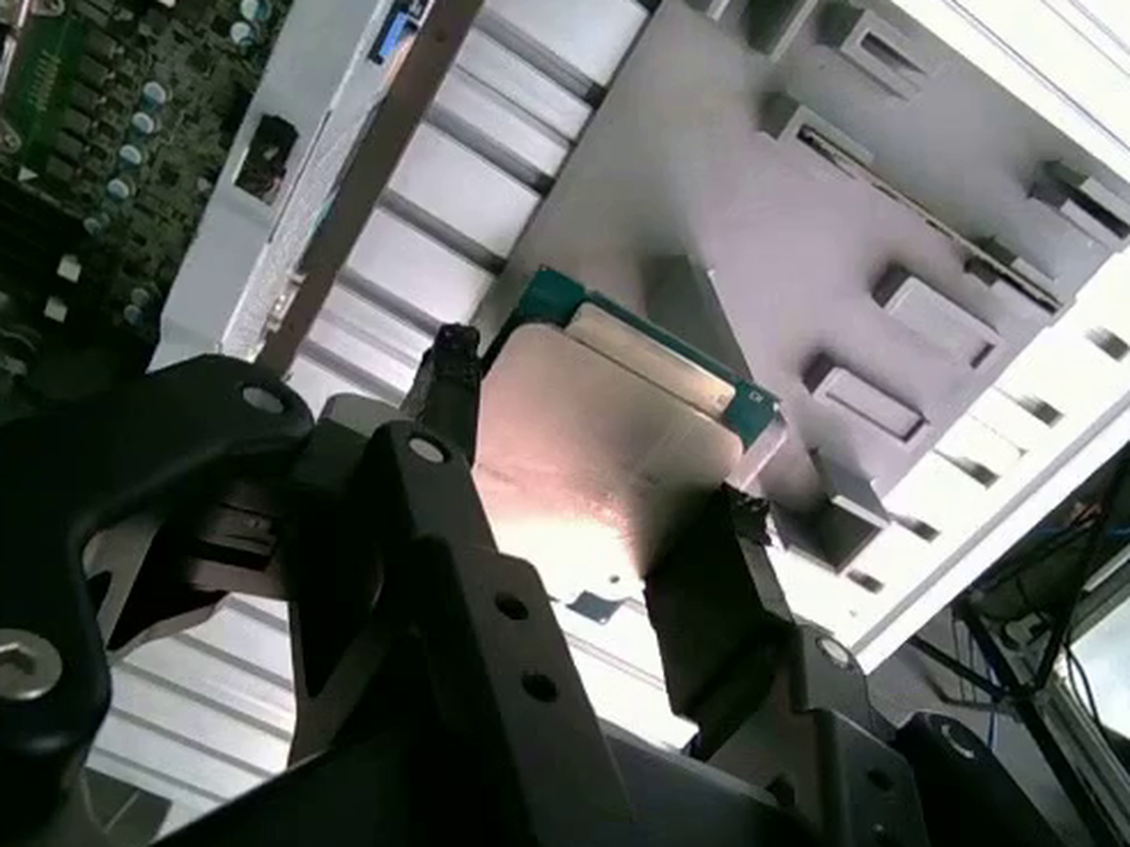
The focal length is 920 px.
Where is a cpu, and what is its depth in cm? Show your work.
Location: (625, 469)
Edges: (480, 384), (690, 511)
Span in the image = √((690 − 480)² + (511 − 384)²) = 245 px
True span ≈ 4.0 cm
Depth = focal length × true span / span in the image = 920 × 4.0 / 245 = 15.0 cm
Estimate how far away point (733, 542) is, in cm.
13.9
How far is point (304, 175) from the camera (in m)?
0.219
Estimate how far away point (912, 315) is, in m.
0.386
